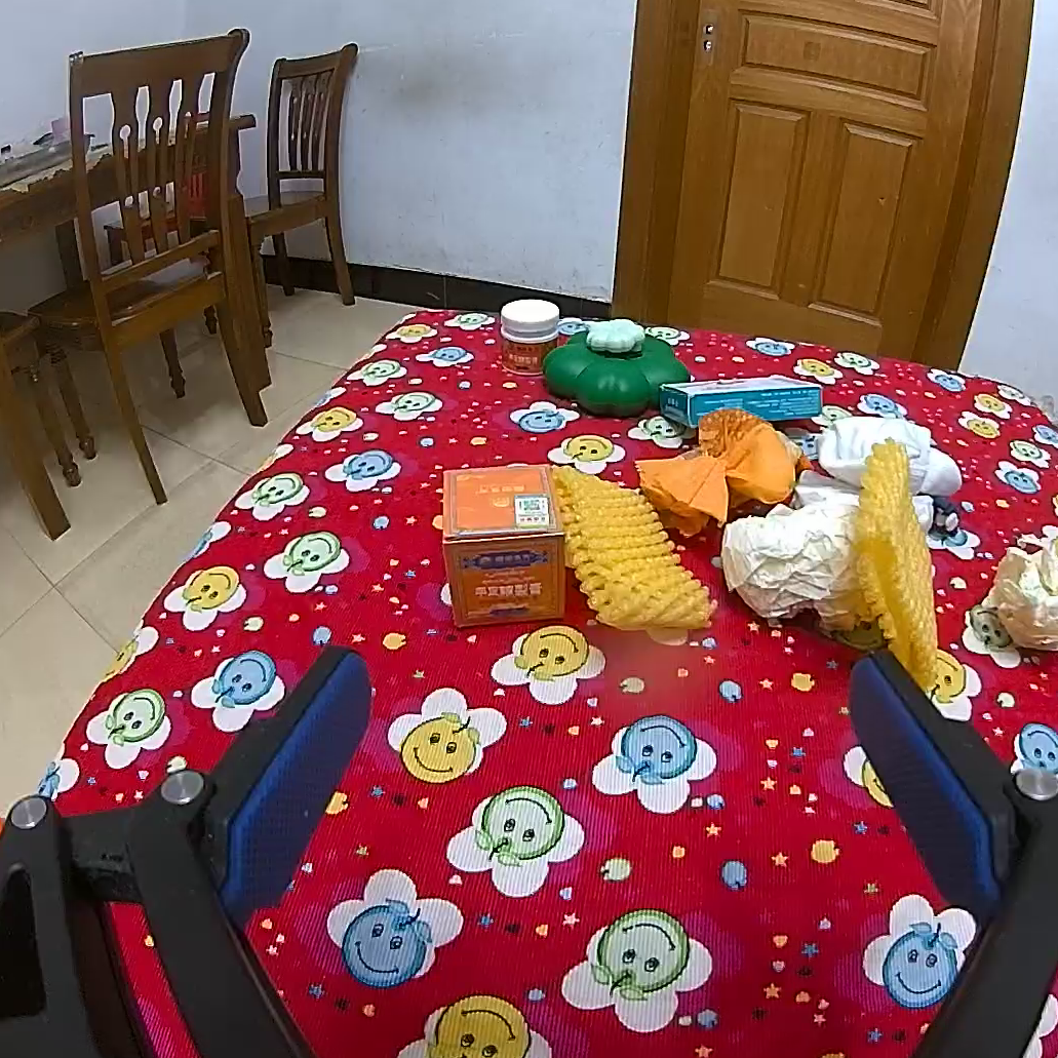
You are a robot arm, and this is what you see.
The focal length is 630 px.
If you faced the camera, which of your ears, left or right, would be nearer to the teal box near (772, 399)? left
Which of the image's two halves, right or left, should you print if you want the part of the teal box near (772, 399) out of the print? left
